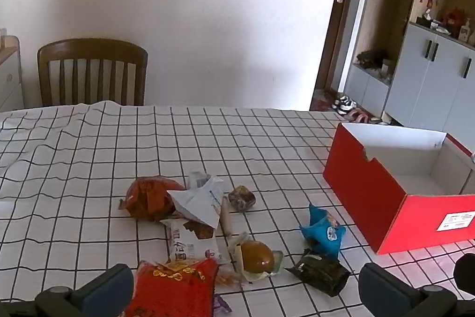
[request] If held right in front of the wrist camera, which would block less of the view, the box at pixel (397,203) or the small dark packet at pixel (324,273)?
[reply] the small dark packet
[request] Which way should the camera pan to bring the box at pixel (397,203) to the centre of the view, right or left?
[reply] right
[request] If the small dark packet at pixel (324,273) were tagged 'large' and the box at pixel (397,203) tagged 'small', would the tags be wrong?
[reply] yes
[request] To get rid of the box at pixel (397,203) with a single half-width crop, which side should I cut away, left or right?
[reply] right
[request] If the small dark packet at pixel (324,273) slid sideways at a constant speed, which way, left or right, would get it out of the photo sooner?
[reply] right
